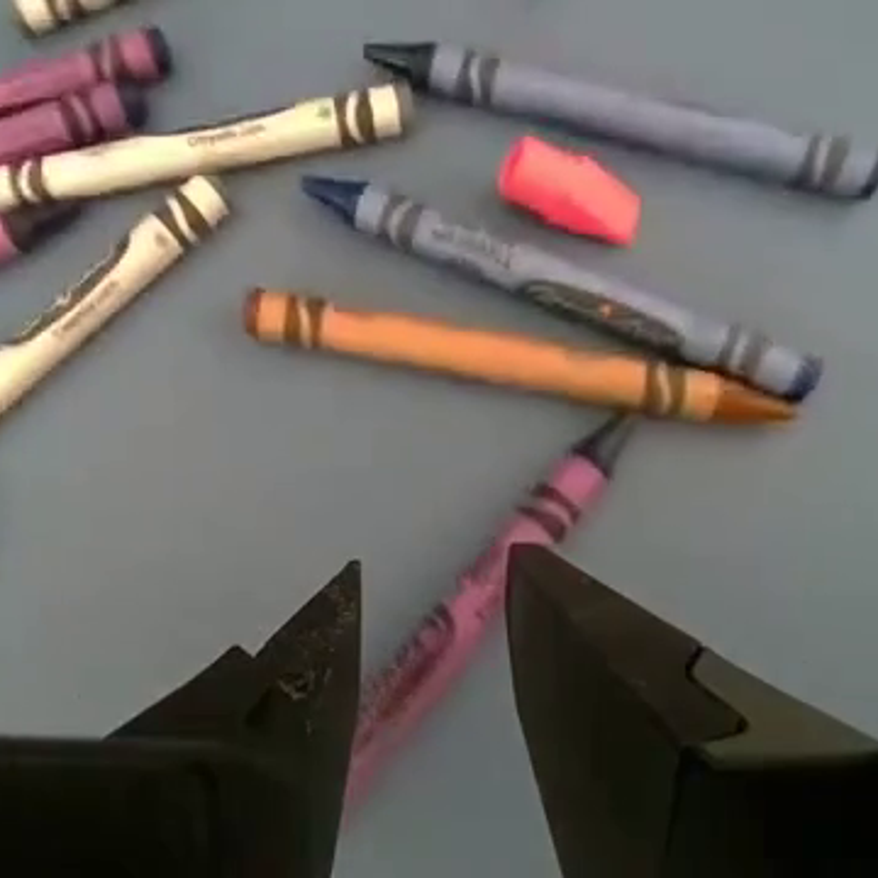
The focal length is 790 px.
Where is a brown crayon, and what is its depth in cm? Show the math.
Location: (645, 386)
Edge pixels: (244, 310), (793, 413)
Apparent span = √((793 - 244)² + (413 - 310)²) = 559 px
Real span ≈ 9.3 cm
Depth = focal length × real span / apparent span = 790 × 9.3 / 559 = 13.1 cm
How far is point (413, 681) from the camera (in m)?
0.125
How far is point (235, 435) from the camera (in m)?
0.139
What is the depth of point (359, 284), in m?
0.142
